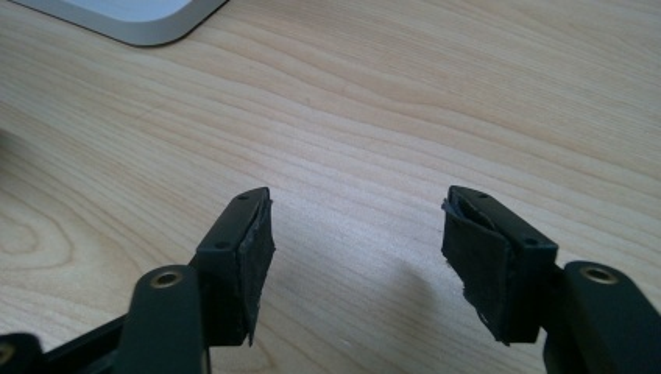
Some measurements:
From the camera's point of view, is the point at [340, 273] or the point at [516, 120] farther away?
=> The point at [516, 120] is farther.
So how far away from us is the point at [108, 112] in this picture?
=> Looks like 14.7 cm.
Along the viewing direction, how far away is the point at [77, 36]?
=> 17.3 cm, roughly.
